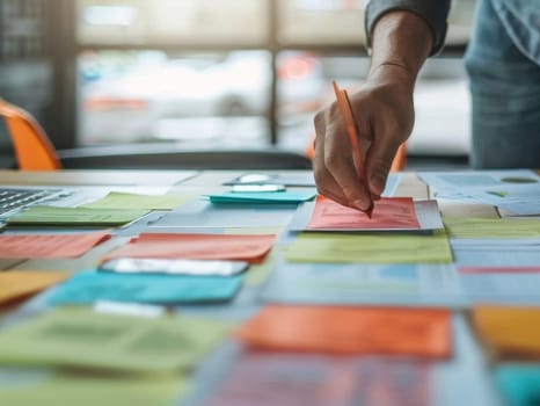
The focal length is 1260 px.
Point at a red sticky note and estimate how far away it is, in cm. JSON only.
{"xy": [351, 331], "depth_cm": 76.1}
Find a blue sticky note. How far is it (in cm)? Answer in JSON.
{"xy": [145, 289], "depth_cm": 83.8}
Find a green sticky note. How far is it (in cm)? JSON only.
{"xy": [370, 248], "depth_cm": 95.5}
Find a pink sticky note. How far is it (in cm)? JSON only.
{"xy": [360, 220], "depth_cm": 105.8}
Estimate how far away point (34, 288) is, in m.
0.84
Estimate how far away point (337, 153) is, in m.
1.06
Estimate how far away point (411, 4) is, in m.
1.31
